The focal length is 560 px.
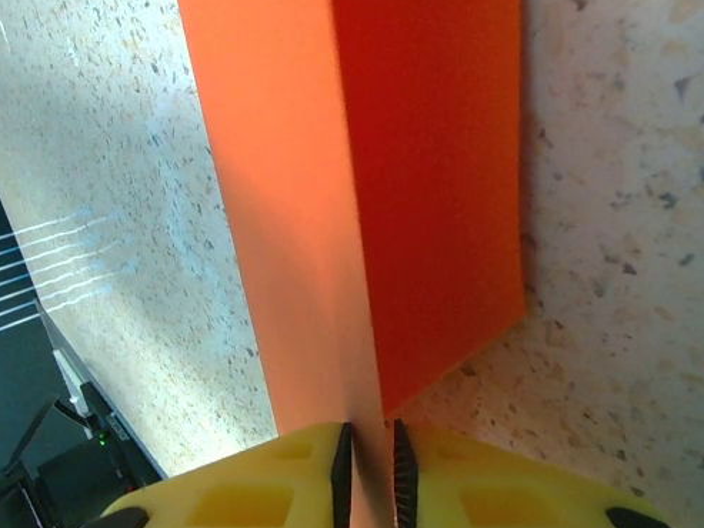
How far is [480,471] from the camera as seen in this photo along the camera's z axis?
71 millimetres

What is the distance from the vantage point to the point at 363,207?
68 millimetres

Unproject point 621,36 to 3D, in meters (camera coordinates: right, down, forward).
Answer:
(0.029, -0.025, 0.059)

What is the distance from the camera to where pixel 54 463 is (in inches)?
18.16

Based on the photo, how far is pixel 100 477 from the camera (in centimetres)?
46.1

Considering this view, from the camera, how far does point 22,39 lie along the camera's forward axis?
272mm

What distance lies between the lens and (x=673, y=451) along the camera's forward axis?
73mm

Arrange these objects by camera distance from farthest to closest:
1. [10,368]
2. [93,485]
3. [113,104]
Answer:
[10,368]
[93,485]
[113,104]

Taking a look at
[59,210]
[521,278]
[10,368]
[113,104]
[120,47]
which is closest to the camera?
[521,278]

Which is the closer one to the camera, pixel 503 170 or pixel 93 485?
pixel 503 170

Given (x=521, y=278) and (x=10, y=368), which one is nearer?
(x=521, y=278)

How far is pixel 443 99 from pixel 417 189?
1.1 centimetres

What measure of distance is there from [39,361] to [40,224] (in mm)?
367

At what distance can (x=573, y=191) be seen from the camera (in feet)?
0.23

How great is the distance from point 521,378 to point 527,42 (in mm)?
52

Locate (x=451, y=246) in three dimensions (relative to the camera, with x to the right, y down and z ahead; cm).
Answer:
(1.3, -0.2, 7.4)

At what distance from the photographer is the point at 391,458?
0.266ft

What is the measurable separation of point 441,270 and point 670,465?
40 millimetres

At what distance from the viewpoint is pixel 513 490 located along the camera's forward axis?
0.07 m

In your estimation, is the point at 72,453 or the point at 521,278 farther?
the point at 72,453

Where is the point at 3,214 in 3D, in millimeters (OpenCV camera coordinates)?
(-408, -58, 657)

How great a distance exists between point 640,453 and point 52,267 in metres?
0.50
